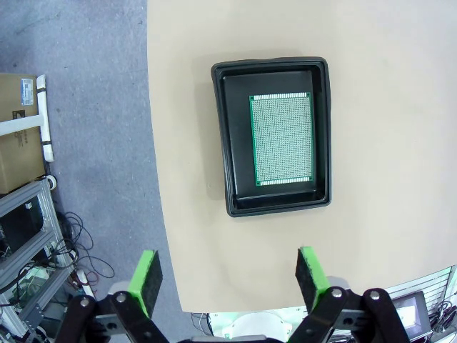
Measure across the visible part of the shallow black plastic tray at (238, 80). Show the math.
Actual span ≈ 13.3 cm
Opposite edges: (221, 140), (329, 128)
Span in pixels = √((329 − 221)² + (140 − 128)²) = 109 px
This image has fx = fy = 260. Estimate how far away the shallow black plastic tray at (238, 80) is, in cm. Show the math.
Distance from the camera = focal length × actual span ÷ span in pixels = 260 × 13.3 ÷ 109 = 31.7 cm
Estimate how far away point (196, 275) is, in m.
0.39
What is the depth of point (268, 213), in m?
0.33
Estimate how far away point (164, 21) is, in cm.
28.4
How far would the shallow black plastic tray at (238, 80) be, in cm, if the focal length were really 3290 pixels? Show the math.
Distance from the camera = focal length × actual span ÷ span in pixels = 3290 × 13.3 ÷ 109 = 401.4 cm
